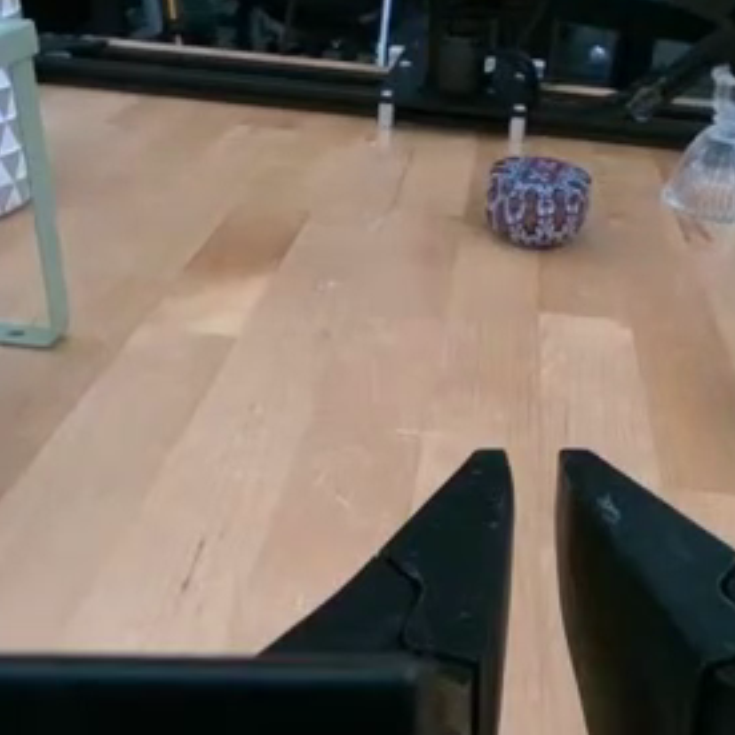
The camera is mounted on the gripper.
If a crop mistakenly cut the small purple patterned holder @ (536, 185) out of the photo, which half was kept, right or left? left
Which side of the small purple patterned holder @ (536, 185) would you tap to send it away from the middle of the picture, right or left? left
